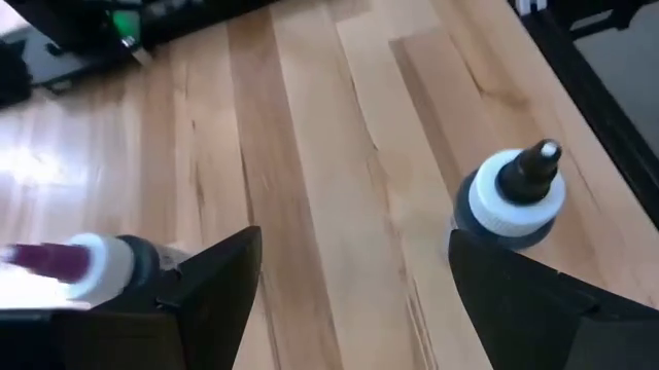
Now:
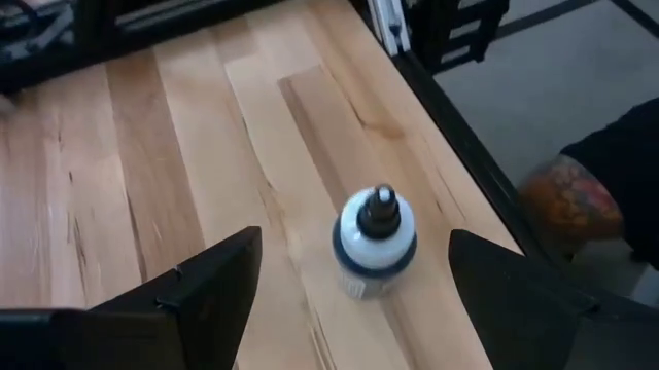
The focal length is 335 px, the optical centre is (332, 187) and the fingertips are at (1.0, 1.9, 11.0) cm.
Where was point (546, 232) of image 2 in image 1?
out of view
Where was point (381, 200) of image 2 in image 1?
[543, 156]
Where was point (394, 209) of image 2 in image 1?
[554, 168]
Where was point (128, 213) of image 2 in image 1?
[240, 162]
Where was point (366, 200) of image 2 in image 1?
[515, 158]
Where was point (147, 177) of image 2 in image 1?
[258, 130]
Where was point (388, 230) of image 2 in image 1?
[539, 193]
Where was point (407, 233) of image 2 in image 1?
[555, 201]
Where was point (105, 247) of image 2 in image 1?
[220, 192]
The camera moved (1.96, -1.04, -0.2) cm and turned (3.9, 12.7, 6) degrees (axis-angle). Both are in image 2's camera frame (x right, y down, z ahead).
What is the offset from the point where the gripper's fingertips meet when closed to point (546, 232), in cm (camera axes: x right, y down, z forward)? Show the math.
Same point in image 1: out of view, so can't triangulate
Estimated depth ≈ 20.8 cm
Right of the camera ≈ 13.5 cm
Down from the camera ≈ 2.8 cm
From the fingertips = (right, down, depth) − fingertips = (13.5, 2.8, 20.8) − (1.0, 1.9, 11.0) = (12.5, 0.9, 9.8) cm
Between the fingers? no
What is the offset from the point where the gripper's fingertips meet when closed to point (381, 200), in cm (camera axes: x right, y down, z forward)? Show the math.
Same point in image 1: (543, 156)
Lens distortion: small
Corrected for the turn = (543, 156) rotated by (-3.9, -12.7, -6) degrees = (447, 165)
Shift in x = 447 − 381 = 66 px
Pixels from centre = 447 − 332 = 115 px
Depth = (focal length × move right − pixels from centre × move ahead) ÷ shift = (335 × 1.96 − 115 × (-0.2)) ÷ 66 = (656.6 − (-23)) ÷ 66 = 679.6 ÷ 66 = 10.3 cm
Right of the camera = (x − centre x) × depth ÷ focal length = (381 − 332) × 10.3 ÷ 335 = 1.5 cm
Down from the camera = (y − centre y) × depth ÷ focal length = (200 − 187) × 10.3 ÷ 335 = 0.4 cm
From the fingertips = (right, down, depth) − fingertips = (1.5, 0.4, 10.3) − (1.0, 1.9, 11.0) = (0.5, -1.5, -0.7) cm
Between the fingers? maybe
